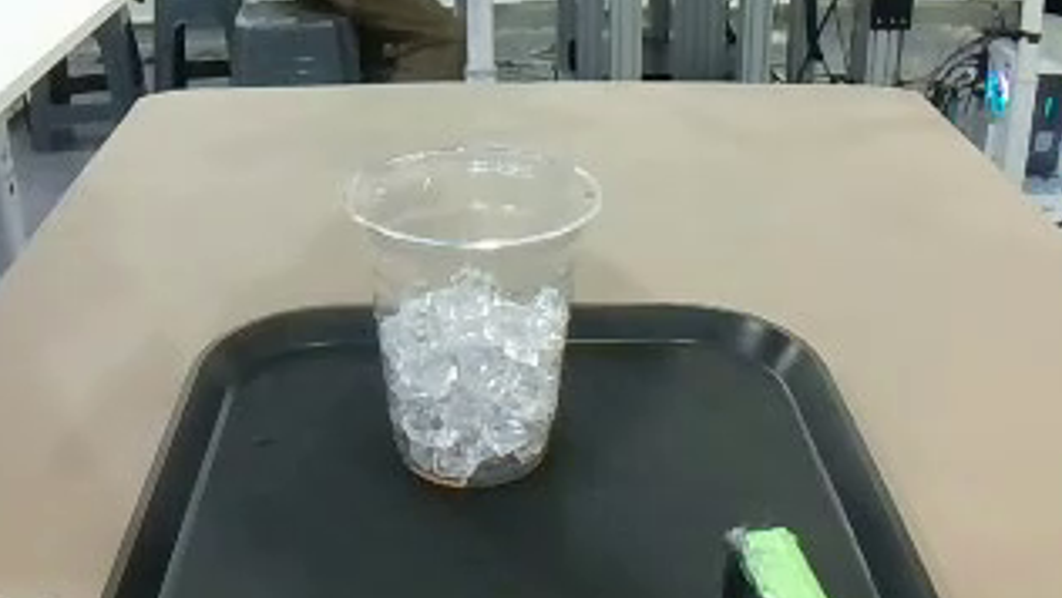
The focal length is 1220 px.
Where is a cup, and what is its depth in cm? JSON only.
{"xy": [438, 314], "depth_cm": 40.5}
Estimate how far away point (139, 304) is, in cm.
59.8
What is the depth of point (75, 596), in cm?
39.9
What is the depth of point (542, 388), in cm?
42.9
